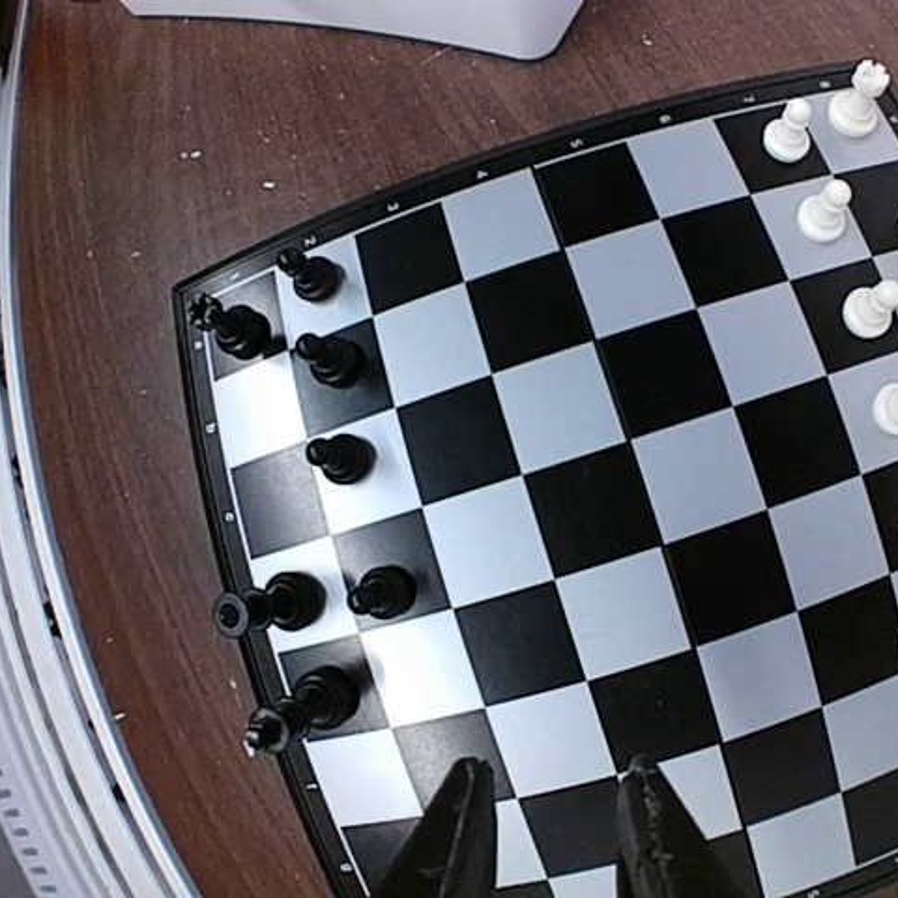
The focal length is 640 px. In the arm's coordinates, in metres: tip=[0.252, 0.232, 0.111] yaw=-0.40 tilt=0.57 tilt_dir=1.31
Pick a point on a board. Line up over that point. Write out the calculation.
Board: pixel (640, 494)
Going straight down, the gripper lands at: (581, 677)
Offset right in the picture: about 0.018 m
Offset up in the picture: about 0.052 m
Picture right, in the arm's axes = (cos(yaw), sin(yaw)) = (cos(-0.40), sin(-0.40)) = (0.921, -0.389)
Picture up, in the arm's axes = (-sin(yaw), cos(yaw)) = (0.389, 0.921)
Move = offset right * picture right + offset up * picture up = 0.018 * (0.921, -0.389) + 0.052 * (0.389, 0.921) = (0.037, 0.041) m
Goal = tip + move = (0.252, 0.232) + (0.037, 0.041) = (0.289, 0.273) m
Distance to move = sqrt(0.037^2 + 0.041^2) = 0.055 m
Lined up already (within 0.02 m)? 0.055 >= 0.02, so no
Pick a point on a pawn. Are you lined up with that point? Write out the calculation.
Pawn: pixel (786, 139)
Going straight down, the gripper lands at: (581, 677)
Offset right in the picture: about 0.072 m
Offset up in the picture: about 0.164 m
Picture right, in the arm's axes = (cos(yaw), sin(yaw)) = (cos(-0.40), sin(-0.40)) = (0.921, -0.389)
Picture up, in the arm's axes = (-sin(yaw), cos(yaw)) = (0.389, 0.921)
Move = offset right * picture right + offset up * picture up = 0.072 * (0.921, -0.389) + 0.164 * (0.389, 0.921) = (0.130, 0.123) m
Goal = tip + move = (0.252, 0.232) + (0.130, 0.123) = (0.382, 0.355) m
Distance to move = sqrt(0.130^2 + 0.123^2) = 0.179 m
Lined up (within 0.02 m)? 0.179 >= 0.02, so no
